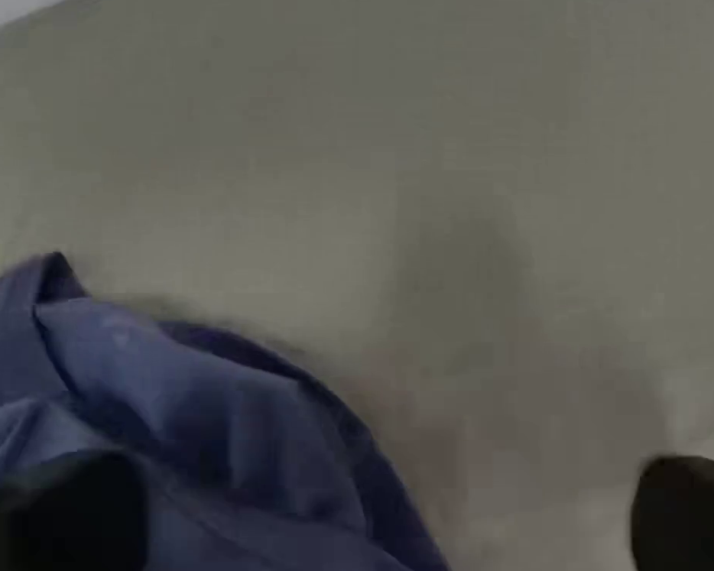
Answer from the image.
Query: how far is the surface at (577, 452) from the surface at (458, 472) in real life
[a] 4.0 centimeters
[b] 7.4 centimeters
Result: [a] 4.0 centimeters
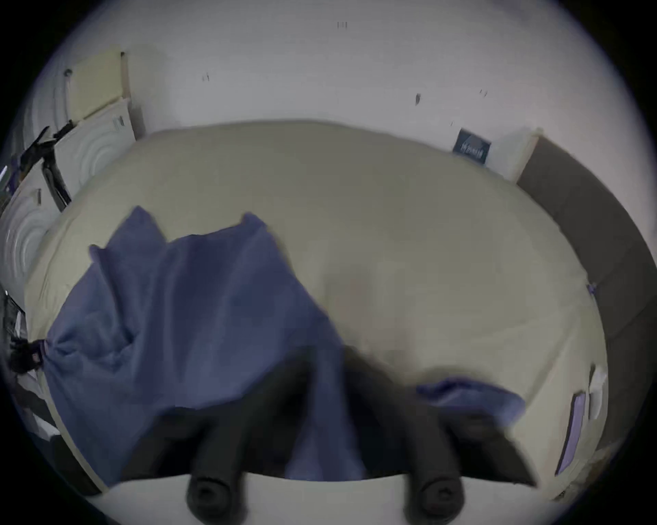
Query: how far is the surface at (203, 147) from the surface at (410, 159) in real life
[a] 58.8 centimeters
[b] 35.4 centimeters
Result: [a] 58.8 centimeters
